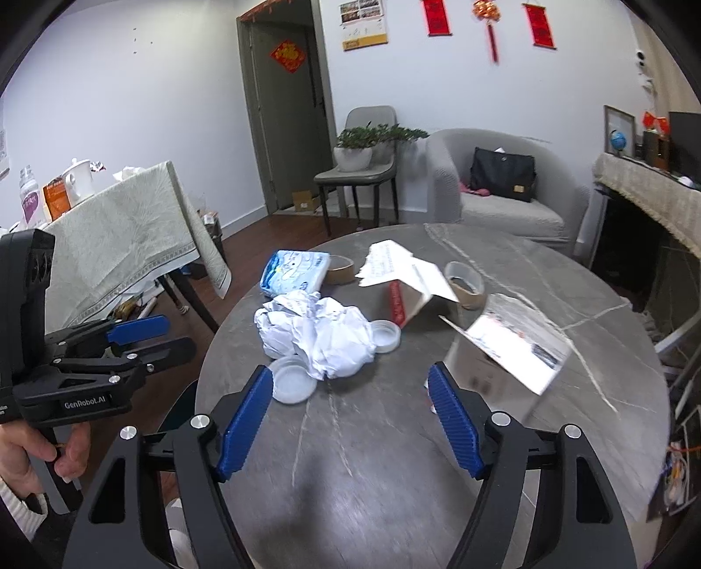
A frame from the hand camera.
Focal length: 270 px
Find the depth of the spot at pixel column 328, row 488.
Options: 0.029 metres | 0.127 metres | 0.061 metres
0.127 metres

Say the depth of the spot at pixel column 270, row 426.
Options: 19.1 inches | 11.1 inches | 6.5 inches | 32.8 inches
6.5 inches

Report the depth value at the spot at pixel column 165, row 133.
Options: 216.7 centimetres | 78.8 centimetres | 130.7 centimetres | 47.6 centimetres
130.7 centimetres

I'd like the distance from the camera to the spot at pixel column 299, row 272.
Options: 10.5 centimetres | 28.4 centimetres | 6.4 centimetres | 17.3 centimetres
28.4 centimetres

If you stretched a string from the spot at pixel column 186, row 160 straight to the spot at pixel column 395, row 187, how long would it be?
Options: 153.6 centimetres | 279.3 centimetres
153.6 centimetres

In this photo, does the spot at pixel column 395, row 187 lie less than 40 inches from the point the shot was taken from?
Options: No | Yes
No

